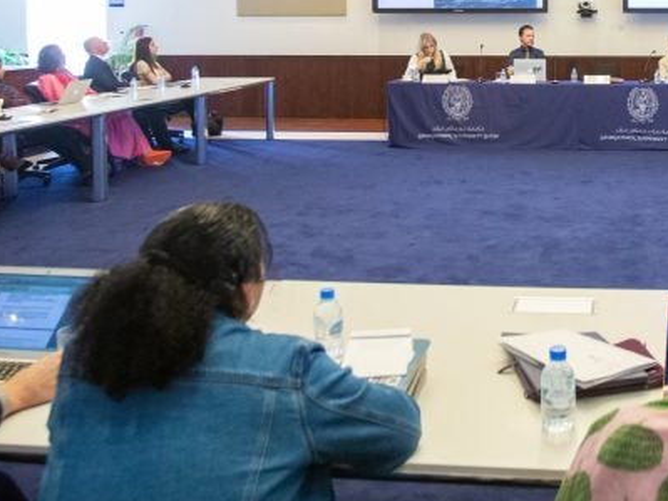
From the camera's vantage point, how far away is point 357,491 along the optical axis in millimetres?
2957

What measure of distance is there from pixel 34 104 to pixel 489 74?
571cm

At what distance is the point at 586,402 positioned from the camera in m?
1.94

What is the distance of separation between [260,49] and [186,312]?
11.8m

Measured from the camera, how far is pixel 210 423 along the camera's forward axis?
1439 millimetres

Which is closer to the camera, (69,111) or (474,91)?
(69,111)

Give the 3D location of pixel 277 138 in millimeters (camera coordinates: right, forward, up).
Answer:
(-575, 11131, 1174)

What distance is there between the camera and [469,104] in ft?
31.9

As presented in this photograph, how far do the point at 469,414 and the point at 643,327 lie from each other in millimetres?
622

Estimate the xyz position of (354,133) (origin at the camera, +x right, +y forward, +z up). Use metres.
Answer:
(0.23, 11.50, 1.28)

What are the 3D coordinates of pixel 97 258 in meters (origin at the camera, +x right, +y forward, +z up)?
(-1.24, 5.90, -0.04)

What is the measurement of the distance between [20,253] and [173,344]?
193 inches

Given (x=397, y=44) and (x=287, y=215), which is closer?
(x=287, y=215)

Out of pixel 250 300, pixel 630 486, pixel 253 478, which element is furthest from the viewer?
pixel 250 300

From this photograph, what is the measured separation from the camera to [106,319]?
1.47m

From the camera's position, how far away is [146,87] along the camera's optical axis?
9.67m

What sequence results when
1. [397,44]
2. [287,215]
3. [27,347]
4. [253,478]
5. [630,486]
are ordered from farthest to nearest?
1. [397,44]
2. [287,215]
3. [27,347]
4. [253,478]
5. [630,486]

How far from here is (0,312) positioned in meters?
2.40

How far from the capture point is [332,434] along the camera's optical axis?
1526mm

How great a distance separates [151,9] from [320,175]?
5666mm

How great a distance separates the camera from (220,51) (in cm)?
1309

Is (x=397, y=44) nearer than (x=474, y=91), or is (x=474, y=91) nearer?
(x=474, y=91)

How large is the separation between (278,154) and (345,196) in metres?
2.46
